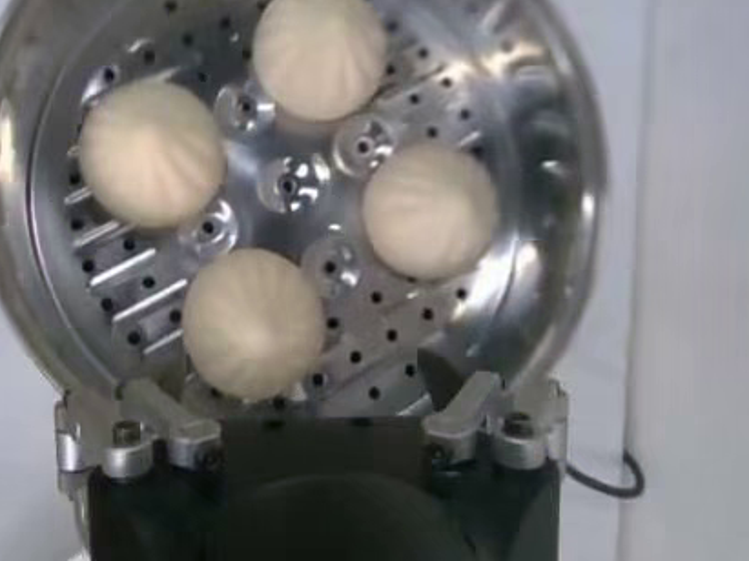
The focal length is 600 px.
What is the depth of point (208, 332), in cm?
28.6
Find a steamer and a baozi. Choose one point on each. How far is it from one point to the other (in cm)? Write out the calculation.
Steamer: pixel (558, 128), depth ≈ 31.0 cm
Baozi: pixel (254, 319), depth ≈ 28.2 cm
Gap across the image ≈ 18.3 cm
Depth gap = 31.0 − 28.2 = 2.8 cm
Straight-line distance = √(gap across the image² + depth gap²) = √(18.3² + 2.8²) = 18.5 cm
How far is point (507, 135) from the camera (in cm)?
34.2
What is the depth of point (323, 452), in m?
0.156
